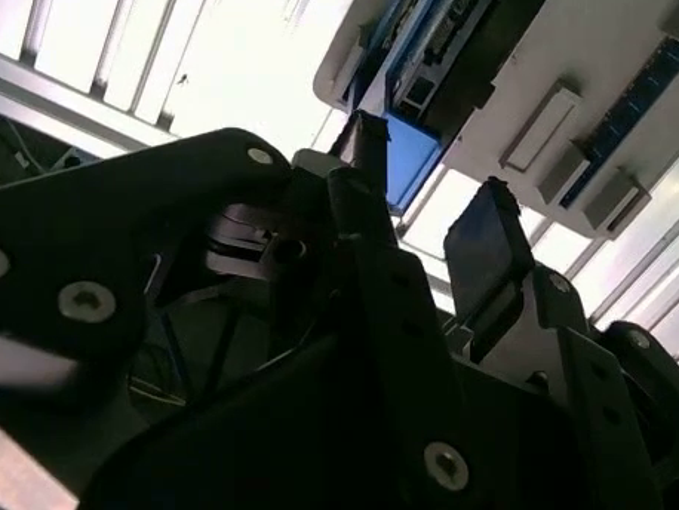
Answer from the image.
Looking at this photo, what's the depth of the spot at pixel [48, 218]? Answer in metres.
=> It's roughly 0.077 m from the lens.
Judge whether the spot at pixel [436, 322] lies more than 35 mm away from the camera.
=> yes
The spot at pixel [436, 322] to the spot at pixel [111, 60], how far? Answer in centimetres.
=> The distance is about 31.0 cm.
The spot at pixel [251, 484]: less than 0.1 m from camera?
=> yes
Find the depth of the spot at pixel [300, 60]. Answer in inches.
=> Close to 12.8 in.
